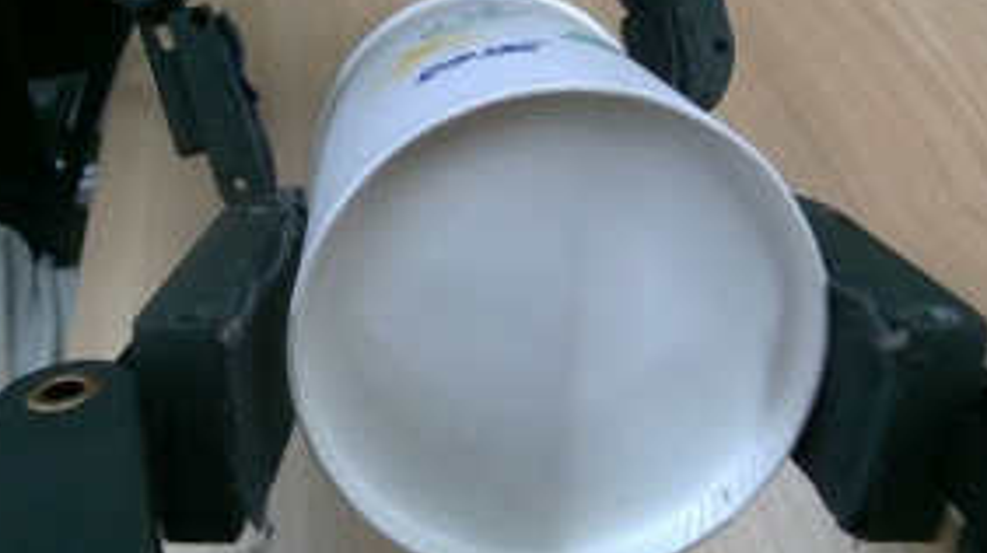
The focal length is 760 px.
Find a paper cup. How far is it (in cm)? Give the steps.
Position in the image: (558, 341)
Edge pixels: (365, 513), (689, 104)
Size in the image = √((689 - 365)² + (513 - 104)²) = 522 px
Real size ≈ 5.2 cm
Distance from the camera = focal length · real size / size in the image = 760 · 5.2 / 522 = 7.6 cm
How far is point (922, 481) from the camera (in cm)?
7.3
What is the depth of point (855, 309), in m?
0.074
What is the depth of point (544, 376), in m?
0.078
